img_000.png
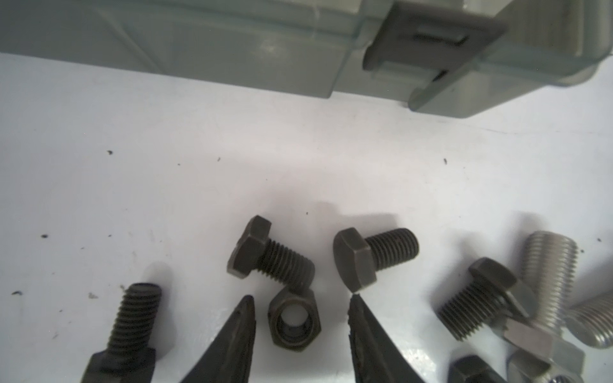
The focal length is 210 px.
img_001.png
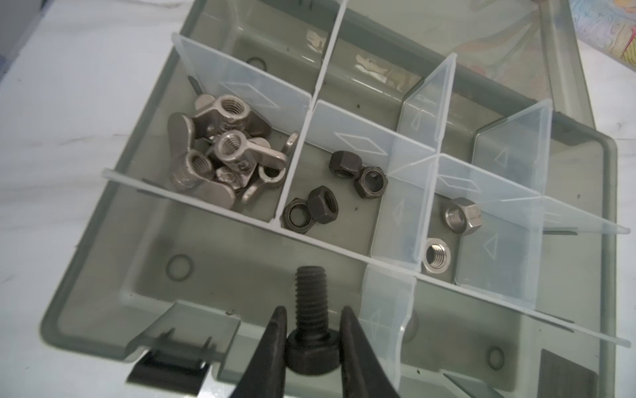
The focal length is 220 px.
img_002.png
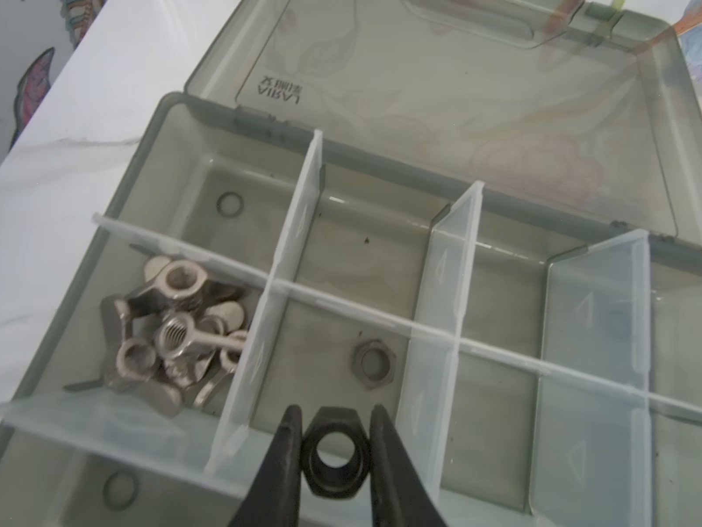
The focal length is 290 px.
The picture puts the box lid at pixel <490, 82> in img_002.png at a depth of 21.2 cm.
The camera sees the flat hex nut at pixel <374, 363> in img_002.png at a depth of 16.2 cm.
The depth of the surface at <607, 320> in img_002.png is 13.8 cm.
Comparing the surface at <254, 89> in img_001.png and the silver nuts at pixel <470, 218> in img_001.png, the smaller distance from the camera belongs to the surface at <254, 89> in img_001.png.
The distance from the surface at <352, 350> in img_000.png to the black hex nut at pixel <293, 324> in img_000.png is 2.7 cm.
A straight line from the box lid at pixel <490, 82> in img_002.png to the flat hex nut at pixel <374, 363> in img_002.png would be 19.8 cm long.
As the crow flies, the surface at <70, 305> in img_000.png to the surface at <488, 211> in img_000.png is 19.8 cm.
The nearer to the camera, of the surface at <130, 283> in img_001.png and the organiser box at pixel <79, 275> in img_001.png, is the organiser box at pixel <79, 275> in img_001.png.
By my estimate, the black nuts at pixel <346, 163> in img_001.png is 14.9 cm from the camera.
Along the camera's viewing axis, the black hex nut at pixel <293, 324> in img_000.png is 9.7 cm out.
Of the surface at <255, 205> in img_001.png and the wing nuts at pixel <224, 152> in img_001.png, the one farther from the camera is the surface at <255, 205> in img_001.png.
